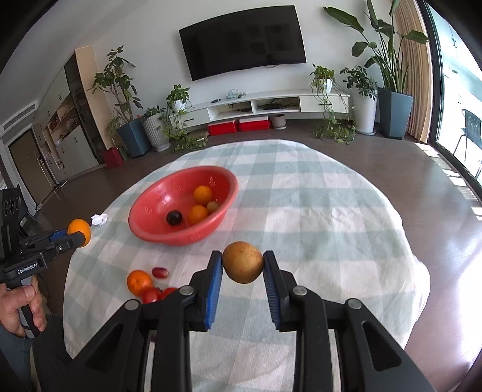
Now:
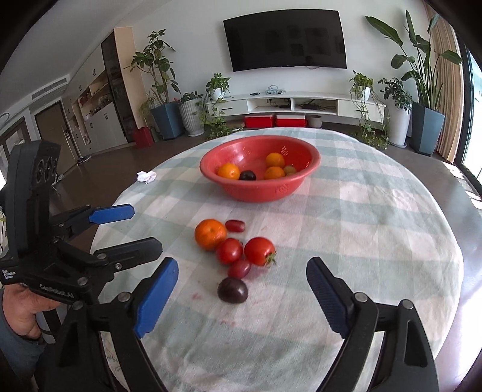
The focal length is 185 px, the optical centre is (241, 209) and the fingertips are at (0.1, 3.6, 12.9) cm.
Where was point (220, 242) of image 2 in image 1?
[144, 291]
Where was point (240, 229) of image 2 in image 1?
[163, 276]
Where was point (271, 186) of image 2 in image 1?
[184, 237]
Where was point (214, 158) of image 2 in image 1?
[140, 206]
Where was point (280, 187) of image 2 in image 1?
[191, 233]
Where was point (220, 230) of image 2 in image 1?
[144, 279]
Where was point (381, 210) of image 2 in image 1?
[312, 239]
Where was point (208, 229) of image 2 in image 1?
[134, 280]
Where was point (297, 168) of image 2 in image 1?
[219, 203]
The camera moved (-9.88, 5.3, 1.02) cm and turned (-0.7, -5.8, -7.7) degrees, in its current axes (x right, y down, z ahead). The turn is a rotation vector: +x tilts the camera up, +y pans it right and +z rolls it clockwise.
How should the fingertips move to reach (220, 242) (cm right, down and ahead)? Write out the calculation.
In image 1: (144, 291)
Lens distortion: too large to triangulate
Depth by eye ≈ 20.9 cm
Right of the camera = (x − centre x) × depth / focal length = (220 − 241) × 20.9 / 185 = -2.4 cm
Down from the camera = (y − centre y) × depth / focal length = (242 − 209) × 20.9 / 185 = 3.7 cm
Offset = (right, down, depth) − fingertips = (-2.4, 3.7, 20.9) − (0.1, 3.6, 12.9) = (-2.5, 0.1, 8.0) cm
Would closing now pinch that exact spot? no
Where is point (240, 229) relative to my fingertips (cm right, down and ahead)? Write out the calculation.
In image 1: (163, 276)
Lens distortion: too large to triangulate
Depth by eye ≈ 24.0 cm
Right of the camera = (x − centre x) × depth / focal length = (240 − 241) × 24.0 / 185 = -0.1 cm
Down from the camera = (y − centre y) × depth / focal length = (229 − 209) × 24.0 / 185 = 2.6 cm
Offset = (right, down, depth) − fingertips = (-0.1, 2.6, 24.0) − (0.1, 3.6, 12.9) = (-0.2, -1.0, 11.1) cm
Would closing now pinch that exact spot? no
